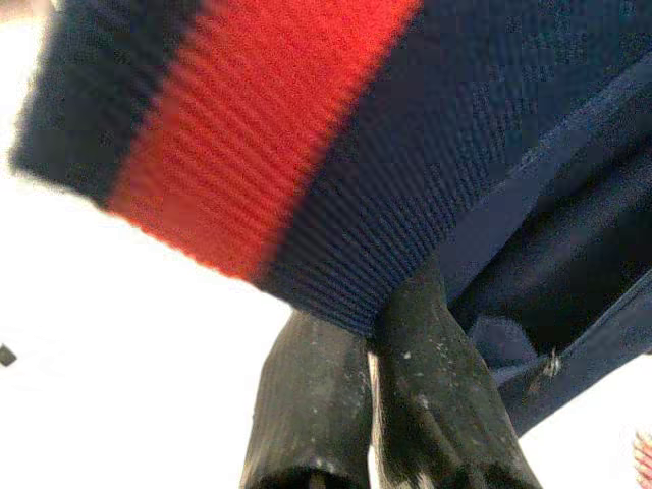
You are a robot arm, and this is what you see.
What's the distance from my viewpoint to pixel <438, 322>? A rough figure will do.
Somewhere near 0.06 m.
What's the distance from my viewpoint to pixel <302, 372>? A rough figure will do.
Somewhere near 0.06 m.
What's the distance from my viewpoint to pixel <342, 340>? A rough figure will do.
Somewhere near 0.06 m.
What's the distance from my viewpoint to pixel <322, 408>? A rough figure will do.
Somewhere near 0.05 m.
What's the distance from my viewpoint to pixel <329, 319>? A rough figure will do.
Somewhere near 0.06 m.
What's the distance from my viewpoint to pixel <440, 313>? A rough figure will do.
Somewhere near 0.06 m.
